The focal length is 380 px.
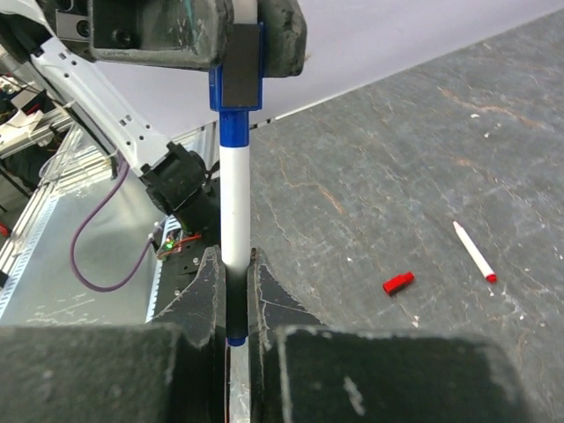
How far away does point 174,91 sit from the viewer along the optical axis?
779 millimetres

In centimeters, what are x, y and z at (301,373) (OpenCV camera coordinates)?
(0.2, 1.4, 3.2)

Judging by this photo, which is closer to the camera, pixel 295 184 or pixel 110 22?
pixel 110 22

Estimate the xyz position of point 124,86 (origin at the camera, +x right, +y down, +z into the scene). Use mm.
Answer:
(-325, -258, 756)

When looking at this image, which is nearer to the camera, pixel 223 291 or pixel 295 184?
pixel 223 291

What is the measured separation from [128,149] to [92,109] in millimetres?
65

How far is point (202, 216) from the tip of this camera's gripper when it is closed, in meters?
0.435

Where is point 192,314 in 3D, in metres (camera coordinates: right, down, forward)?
(-0.020, 0.023, 0.083)

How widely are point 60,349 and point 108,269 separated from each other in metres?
0.665

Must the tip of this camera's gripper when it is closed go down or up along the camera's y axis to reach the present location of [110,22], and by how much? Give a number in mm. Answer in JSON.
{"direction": "up", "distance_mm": 82}

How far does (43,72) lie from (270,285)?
1.587 feet

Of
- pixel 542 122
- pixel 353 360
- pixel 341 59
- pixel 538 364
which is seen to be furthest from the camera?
pixel 341 59

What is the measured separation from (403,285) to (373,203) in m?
0.136

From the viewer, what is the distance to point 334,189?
56.8 centimetres

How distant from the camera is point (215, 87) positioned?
104mm

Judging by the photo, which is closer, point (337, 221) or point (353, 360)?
point (353, 360)

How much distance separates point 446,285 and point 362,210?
148mm

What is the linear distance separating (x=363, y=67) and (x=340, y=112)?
0.151 metres

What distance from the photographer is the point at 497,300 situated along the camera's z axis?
0.390 meters

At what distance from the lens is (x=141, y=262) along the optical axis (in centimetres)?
60.4

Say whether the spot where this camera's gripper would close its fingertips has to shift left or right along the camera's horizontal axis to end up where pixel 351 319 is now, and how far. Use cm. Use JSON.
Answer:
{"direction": "right", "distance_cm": 9.2}

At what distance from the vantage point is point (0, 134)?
4.005 feet

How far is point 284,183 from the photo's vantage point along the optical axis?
24.34 inches

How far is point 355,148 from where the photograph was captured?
61.4 cm

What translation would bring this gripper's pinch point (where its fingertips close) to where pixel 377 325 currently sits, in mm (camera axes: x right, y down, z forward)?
(117, 103, 264)

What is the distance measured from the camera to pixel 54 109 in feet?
4.199

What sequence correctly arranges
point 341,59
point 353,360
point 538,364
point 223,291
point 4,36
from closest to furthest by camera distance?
point 353,360, point 223,291, point 538,364, point 4,36, point 341,59
